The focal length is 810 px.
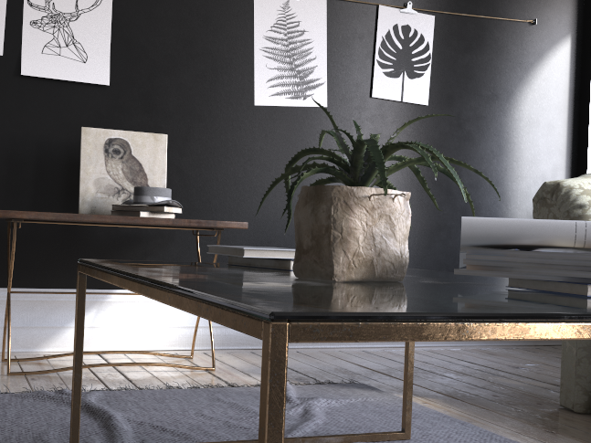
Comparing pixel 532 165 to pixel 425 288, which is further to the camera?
pixel 532 165

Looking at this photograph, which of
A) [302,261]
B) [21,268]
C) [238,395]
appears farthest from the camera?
[21,268]

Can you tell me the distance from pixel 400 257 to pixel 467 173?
12.1 ft

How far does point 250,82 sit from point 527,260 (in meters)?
3.32

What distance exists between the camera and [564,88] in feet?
18.3

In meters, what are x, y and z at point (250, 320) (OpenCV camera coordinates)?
(-0.05, 0.12, 0.97)

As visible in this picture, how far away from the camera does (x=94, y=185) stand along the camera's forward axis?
401cm

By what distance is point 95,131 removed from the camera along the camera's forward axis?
4.03 metres

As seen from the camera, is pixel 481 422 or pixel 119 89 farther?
pixel 119 89

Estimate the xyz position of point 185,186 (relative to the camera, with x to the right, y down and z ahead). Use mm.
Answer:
(-613, -194, 4513)

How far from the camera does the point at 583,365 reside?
3.23 meters

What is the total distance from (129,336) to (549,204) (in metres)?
2.27

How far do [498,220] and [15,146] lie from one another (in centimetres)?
319

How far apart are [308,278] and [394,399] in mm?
1799

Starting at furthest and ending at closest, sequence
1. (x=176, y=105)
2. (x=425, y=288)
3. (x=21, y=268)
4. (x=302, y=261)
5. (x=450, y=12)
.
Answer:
(x=450, y=12)
(x=176, y=105)
(x=21, y=268)
(x=302, y=261)
(x=425, y=288)

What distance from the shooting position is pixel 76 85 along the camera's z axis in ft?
14.0

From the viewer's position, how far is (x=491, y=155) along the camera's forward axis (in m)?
5.34

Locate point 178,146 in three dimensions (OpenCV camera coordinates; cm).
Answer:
(-65, -42, 450)

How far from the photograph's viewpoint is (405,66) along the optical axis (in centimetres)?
506

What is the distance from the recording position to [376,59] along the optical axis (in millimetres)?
4981

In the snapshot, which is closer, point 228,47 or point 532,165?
point 228,47

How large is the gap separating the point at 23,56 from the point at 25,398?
196 centimetres

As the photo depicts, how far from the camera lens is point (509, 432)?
2851 mm
